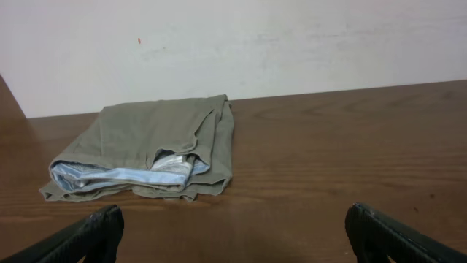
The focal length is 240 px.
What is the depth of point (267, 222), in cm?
29.1
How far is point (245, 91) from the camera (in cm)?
61.4
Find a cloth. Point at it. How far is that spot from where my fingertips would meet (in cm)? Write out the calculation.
Where the fingertips would meet: pixel (233, 215), depth ≈ 9.5 cm
Cloth: pixel (182, 149), depth ≈ 35.9 cm
Forward = object depth − fingertip depth = 35.9 − 9.5 = 26.4 cm
Right of the fingertips ≈ -7.9 cm
Down from the fingertips ≈ -0.7 cm
Distance = √(forward² + right² + down²) = √(26.4² + (-7.9)² + (-0.7)²) = 27.6 cm
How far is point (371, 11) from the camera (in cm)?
53.1
